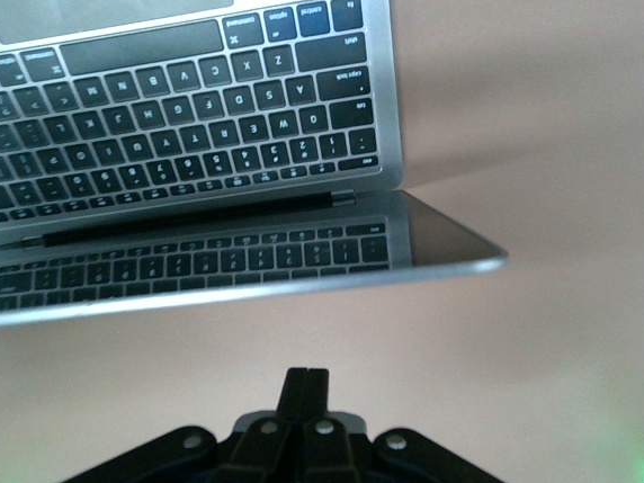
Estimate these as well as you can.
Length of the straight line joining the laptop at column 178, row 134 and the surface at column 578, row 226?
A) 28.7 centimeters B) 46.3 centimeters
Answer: A
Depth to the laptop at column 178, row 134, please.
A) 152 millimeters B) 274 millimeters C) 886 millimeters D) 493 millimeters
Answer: B
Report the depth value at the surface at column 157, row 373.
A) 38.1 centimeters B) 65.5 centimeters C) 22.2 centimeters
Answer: A
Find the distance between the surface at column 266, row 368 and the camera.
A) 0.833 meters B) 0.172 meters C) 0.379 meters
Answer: C
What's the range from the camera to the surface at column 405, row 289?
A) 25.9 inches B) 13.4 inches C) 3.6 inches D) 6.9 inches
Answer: B
